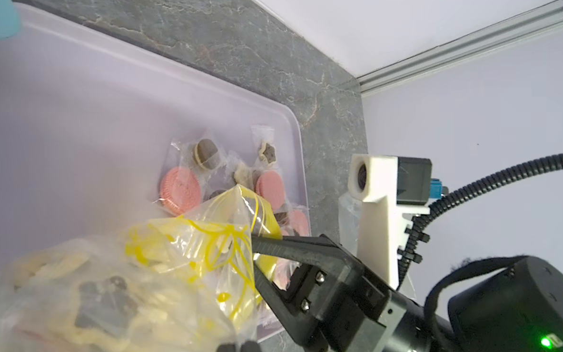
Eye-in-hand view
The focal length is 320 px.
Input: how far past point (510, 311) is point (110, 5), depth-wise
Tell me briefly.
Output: The gap is 0.072 metres.
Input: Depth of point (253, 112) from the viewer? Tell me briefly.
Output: Roughly 0.411 metres.
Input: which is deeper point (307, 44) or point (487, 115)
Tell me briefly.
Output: The more distant is point (487, 115).
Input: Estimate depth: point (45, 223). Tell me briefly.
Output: Roughly 0.197 metres.
